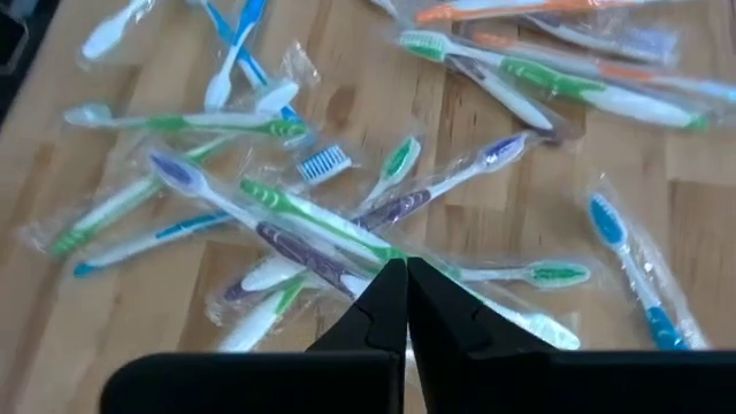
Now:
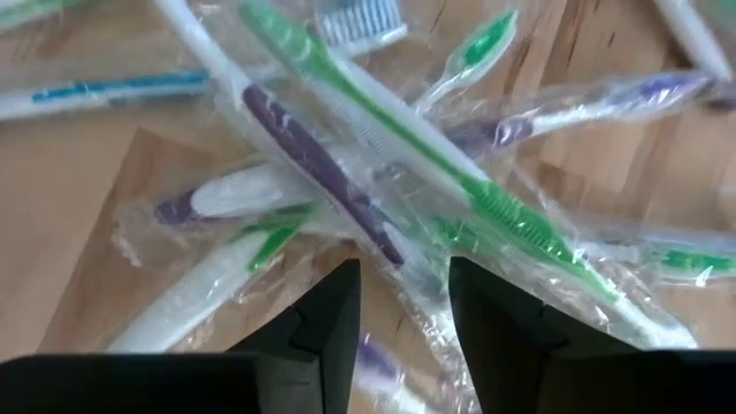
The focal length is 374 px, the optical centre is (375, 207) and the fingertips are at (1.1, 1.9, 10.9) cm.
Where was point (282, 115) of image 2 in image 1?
[273, 235]
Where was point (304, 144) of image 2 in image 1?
[288, 246]
